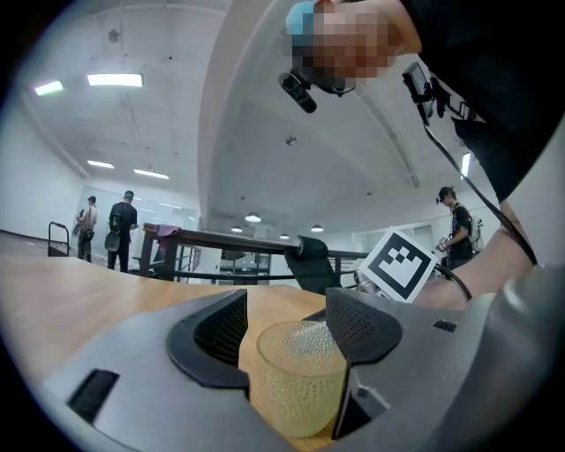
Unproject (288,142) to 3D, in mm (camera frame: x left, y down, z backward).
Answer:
(-68, -1427, -2092)

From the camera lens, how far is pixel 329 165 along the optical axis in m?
3.126

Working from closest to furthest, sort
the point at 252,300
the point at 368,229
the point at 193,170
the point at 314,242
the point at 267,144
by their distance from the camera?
the point at 252,300, the point at 314,242, the point at 267,144, the point at 193,170, the point at 368,229

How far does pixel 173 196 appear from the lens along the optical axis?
3.957m

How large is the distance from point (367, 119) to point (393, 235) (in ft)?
9.813

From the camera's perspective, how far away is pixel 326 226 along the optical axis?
20.741 ft

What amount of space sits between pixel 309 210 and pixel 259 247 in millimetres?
4714

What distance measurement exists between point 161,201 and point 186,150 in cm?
202.5

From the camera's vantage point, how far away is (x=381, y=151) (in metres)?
2.465

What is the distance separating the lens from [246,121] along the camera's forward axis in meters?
2.120

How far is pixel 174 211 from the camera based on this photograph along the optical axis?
12.555 feet

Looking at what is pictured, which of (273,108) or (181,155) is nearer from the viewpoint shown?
(273,108)

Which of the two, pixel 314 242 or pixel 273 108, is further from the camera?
pixel 273 108

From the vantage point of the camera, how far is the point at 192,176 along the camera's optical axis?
3.935 m

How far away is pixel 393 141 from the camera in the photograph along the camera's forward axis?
2042 millimetres

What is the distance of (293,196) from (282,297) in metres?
4.132

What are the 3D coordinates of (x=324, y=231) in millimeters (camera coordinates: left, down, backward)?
(-2091, 359, -6769)
